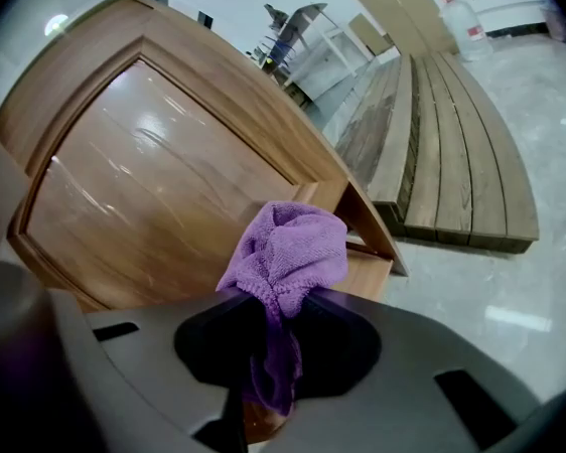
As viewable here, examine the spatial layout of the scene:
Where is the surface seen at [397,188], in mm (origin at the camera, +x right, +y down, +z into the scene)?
(275, -85, 305)

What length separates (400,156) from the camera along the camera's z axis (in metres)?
0.334

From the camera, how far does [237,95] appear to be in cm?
8.8

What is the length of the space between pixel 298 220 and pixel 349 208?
0.138 metres

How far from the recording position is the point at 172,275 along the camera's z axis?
9.8 cm

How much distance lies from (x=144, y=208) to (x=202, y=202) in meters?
0.042

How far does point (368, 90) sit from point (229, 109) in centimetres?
125.0

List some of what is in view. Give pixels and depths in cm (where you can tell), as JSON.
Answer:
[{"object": "wooden cabinet door", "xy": [155, 195], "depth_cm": 8.4}, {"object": "slatted wooden platform", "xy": [447, 131]}]

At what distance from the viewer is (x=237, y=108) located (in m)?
0.092

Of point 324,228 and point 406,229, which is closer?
point 324,228

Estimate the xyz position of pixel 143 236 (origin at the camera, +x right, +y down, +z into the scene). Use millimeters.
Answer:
(-98, 9, 85)

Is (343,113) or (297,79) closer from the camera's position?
(343,113)

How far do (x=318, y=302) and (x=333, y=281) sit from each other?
2.4cm

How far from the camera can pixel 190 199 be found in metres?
0.096

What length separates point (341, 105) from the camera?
66.1 cm

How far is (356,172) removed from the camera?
0.442 metres

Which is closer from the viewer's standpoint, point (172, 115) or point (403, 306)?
point (172, 115)

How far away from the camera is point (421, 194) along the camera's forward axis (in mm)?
334
